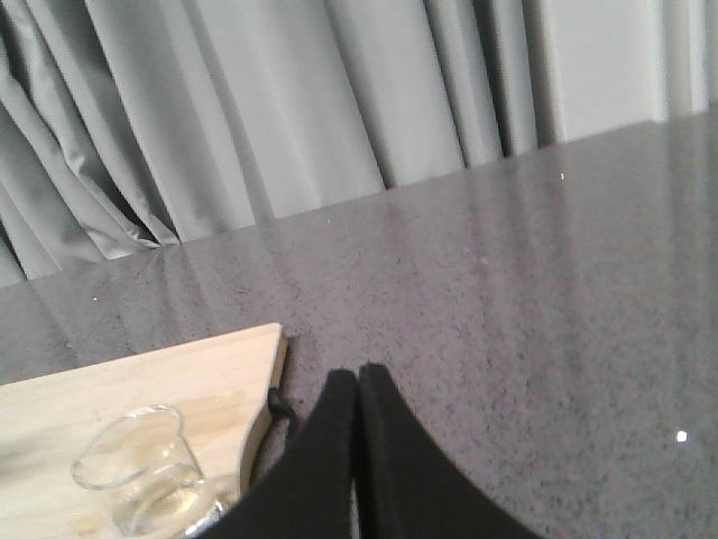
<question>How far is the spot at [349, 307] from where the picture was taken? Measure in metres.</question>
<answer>About 0.472 m.</answer>
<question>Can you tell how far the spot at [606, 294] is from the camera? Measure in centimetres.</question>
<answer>Its depth is about 39.0 cm.</answer>
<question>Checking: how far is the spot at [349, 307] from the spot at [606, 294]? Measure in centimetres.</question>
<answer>Just about 20.1 cm.</answer>
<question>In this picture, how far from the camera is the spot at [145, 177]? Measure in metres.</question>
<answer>The camera is 0.729 m from the spot at [145, 177].</answer>
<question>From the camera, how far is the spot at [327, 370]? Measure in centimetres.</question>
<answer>Roughly 39.5 cm from the viewpoint.</answer>
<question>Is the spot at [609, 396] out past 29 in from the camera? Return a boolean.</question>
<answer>False</answer>
